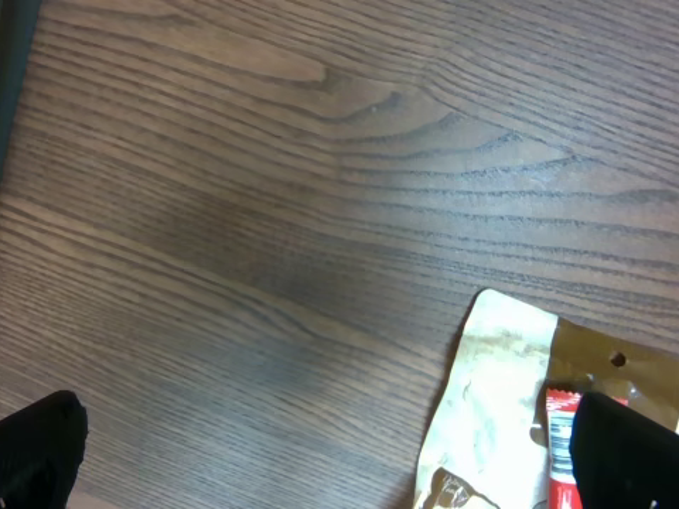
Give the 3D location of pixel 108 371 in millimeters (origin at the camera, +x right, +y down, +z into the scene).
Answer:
(-136, 68, 263)

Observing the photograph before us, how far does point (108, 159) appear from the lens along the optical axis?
0.807ft

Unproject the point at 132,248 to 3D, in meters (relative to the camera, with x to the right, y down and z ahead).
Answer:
(-0.116, -0.004, 0.252)

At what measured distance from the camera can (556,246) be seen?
9.46 inches

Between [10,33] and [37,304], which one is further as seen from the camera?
[37,304]

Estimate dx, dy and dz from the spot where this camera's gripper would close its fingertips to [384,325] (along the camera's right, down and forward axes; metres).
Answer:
(0.028, 0.005, 0.155)

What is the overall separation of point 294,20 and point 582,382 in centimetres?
23.8

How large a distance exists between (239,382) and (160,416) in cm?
5.4

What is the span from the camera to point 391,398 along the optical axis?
0.26 meters

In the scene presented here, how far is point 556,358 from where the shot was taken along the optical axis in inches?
9.57

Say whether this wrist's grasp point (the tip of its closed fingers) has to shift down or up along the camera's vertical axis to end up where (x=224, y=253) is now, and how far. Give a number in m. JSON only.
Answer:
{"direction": "up", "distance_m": 0.034}

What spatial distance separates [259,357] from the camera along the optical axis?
0.26 metres

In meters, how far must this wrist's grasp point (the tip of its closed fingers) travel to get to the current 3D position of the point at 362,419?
0.17

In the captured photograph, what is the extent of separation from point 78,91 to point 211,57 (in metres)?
0.08

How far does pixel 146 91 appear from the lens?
0.788ft

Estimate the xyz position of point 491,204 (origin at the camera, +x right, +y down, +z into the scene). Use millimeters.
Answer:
(78, -26, 239)

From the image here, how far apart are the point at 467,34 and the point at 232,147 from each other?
0.13 m

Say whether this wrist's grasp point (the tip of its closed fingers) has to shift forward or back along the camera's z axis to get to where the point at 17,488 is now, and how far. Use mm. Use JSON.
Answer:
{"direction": "back", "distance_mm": 21}

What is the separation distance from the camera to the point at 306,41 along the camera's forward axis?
0.23m

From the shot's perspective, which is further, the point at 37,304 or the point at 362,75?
the point at 37,304

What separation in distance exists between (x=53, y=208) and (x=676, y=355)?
347mm

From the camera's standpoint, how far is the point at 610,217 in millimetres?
237

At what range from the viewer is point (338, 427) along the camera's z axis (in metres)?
0.26

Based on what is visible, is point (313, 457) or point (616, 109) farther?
point (313, 457)

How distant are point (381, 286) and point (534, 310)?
0.08 m
